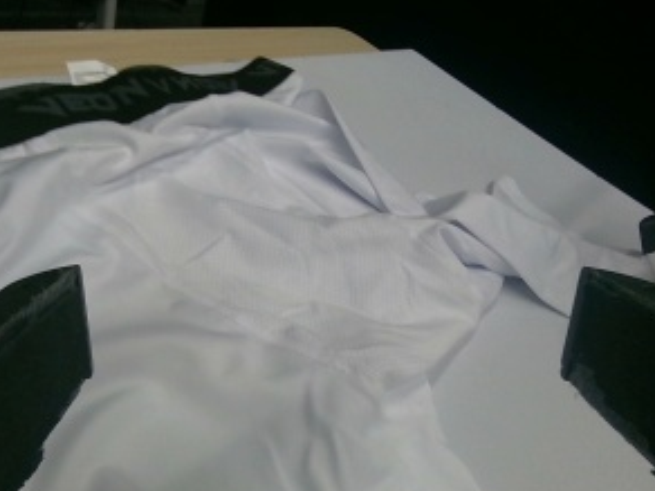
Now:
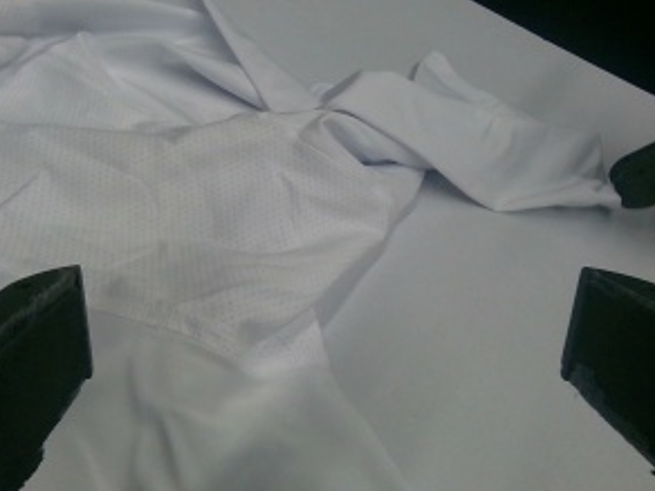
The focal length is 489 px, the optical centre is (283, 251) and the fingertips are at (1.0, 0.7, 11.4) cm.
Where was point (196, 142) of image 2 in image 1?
[343, 230]
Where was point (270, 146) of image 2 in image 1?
[397, 242]
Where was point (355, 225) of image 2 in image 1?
[455, 312]
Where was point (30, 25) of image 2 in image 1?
[215, 120]
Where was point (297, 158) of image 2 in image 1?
[416, 253]
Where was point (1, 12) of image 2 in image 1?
[202, 110]
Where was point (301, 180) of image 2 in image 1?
[417, 271]
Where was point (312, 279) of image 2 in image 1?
[430, 349]
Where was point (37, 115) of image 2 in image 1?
[216, 189]
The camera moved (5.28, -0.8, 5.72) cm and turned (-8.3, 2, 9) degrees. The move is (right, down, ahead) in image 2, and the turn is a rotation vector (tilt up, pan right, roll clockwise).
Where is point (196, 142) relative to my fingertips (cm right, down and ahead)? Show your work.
Match in image 1: (343, 230)
Lens distortion: small
Corrected for the turn = (343, 230) rotated by (8.3, -2, -9) degrees = (317, 151)
Disparity in x = 317 - 196 = 121 px
Pixels from centre = 317 - 283 = 34 px
Depth = (focal length * move right - pixels from centre * move ahead) / disparity = (489 * 5.28 - 34 * 5.72) / 121 = (2581.92 - 194.48) / 121 = 2387.44 / 121 = 19.7 cm
Right of the camera = (x - centre x) * depth / focal length = (196 - 283) * 19.7 / 489 = -3.5 cm
Down from the camera = (y - centre y) * depth / focal length = (142 - 251) * 19.7 / 489 = -4.4 cm
Offset = (right, down, depth) - fingertips = (-3.5, -4.4, 19.7) - (1.0, 0.7, 11.4) = (-4.5, -5.1, 8.3) cm
Between the fingers? no
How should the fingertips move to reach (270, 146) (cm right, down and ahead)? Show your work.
Match in image 1: (397, 242)
Lens distortion: small
Corrected for the turn = (397, 242) rotated by (8.3, -2, -9) degrees = (372, 154)
Disparity in x = 372 - 270 = 102 px
Pixels from centre = 372 - 283 = 89 px
Depth = (focal length * move right - pixels from centre * move ahead) / disparity = (489 * 5.28 - 89 * 5.72) / 102 = (2581.92 - 509.08) / 102 = 2072.84 / 102 = 20.3 cm
Right of the camera = (x - centre x) * depth / focal length = (270 - 283) * 20.3 / 489 = -0.5 cm
Down from the camera = (y - centre y) * depth / focal length = (146 - 251) * 20.3 / 489 = -4.4 cm
Offset = (right, down, depth) - fingertips = (-0.5, -4.4, 20.3) - (1.0, 0.7, 11.4) = (-1.5, -5.1, 8.9) cm
Between the fingers? no
